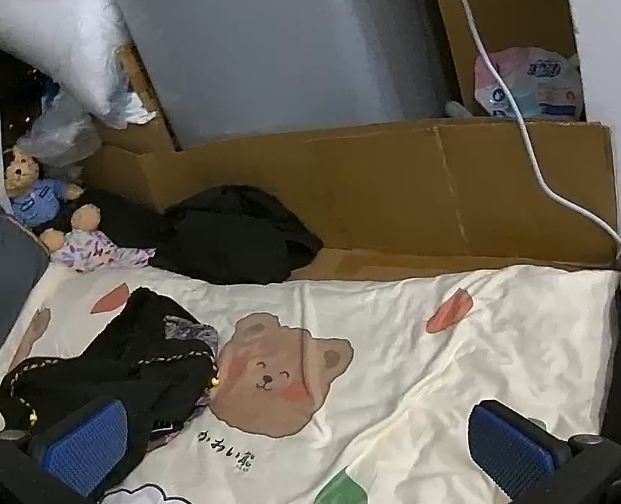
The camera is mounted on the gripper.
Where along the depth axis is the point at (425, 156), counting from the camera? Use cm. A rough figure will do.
73 centimetres.
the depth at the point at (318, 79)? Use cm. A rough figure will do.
82 centimetres.
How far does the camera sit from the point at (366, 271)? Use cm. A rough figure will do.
86 centimetres.
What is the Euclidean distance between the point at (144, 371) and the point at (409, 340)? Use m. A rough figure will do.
0.37 metres.
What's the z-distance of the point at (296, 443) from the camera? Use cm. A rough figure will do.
60 centimetres.
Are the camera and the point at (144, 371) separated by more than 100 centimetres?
No.
